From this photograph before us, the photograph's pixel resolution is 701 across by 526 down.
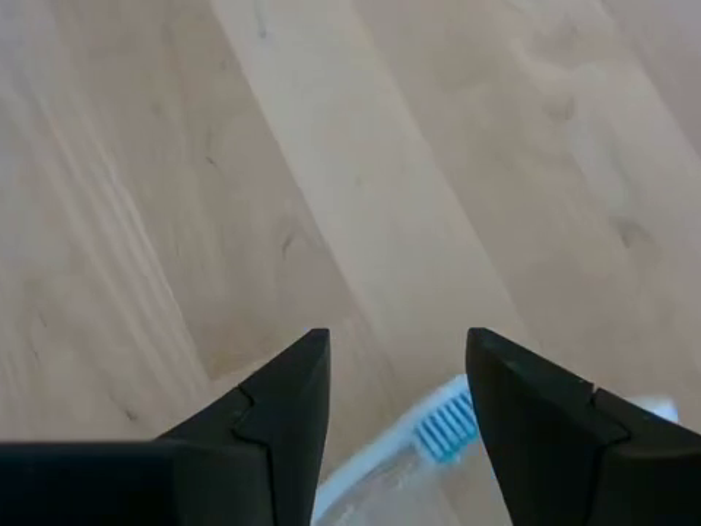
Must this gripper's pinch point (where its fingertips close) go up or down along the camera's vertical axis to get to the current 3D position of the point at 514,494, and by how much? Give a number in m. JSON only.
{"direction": "down", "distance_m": 0.022}

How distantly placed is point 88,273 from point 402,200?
0.098 m

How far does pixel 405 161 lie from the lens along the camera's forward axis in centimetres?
15.8

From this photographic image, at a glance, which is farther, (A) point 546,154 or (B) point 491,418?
(A) point 546,154

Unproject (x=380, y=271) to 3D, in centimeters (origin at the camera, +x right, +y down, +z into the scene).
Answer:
(0.9, 0.2, 14.8)

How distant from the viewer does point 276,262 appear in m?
0.144

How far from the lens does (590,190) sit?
0.537 ft

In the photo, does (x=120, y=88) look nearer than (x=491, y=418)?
No

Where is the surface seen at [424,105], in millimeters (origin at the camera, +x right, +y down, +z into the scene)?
(26, -54, 163)

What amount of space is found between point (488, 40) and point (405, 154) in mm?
58

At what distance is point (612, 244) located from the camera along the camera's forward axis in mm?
160

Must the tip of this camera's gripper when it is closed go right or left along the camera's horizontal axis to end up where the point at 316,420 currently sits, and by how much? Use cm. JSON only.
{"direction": "left", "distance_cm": 1.7}

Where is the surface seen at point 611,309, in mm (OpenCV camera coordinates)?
(86, 15, 154)

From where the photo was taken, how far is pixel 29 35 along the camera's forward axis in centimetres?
15.1

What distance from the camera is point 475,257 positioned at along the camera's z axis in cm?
15.3

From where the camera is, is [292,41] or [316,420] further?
[292,41]

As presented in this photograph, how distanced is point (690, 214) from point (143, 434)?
0.633 feet

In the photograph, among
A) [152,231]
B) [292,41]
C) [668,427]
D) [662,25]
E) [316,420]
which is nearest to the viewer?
[668,427]

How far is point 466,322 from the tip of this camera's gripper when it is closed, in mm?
46

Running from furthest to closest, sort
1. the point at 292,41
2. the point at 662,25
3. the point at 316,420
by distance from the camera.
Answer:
the point at 662,25 > the point at 292,41 > the point at 316,420

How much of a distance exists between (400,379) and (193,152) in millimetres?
95

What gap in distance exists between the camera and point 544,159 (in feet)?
0.539

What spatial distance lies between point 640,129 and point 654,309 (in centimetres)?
6.7

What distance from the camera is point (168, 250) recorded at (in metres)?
0.141

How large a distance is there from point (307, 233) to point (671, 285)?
12.4cm

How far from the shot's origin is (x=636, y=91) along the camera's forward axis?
176 mm

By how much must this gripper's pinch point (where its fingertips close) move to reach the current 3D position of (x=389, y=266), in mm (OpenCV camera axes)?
(1, -18, 39)
